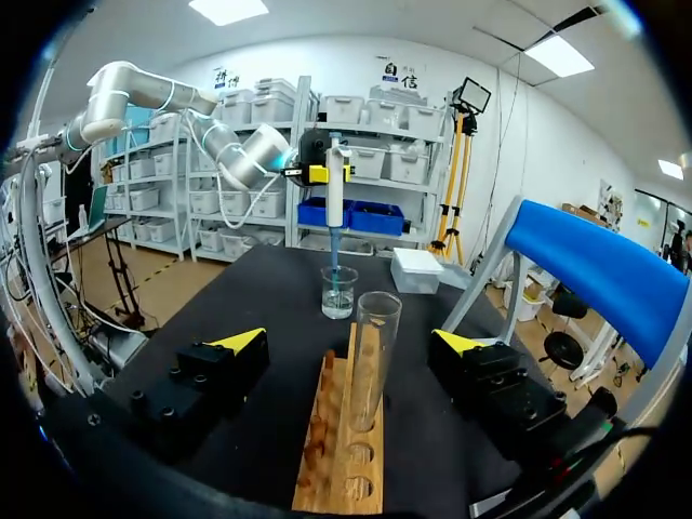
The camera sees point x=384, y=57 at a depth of 171.3 centimeters.
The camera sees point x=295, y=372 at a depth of 28.2 centimeters.
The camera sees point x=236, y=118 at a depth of 156.1 centimeters.
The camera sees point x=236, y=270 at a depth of 52.8 centimeters.
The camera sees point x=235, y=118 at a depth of 155.9 centimeters.
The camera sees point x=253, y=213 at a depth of 190.3 centimeters.
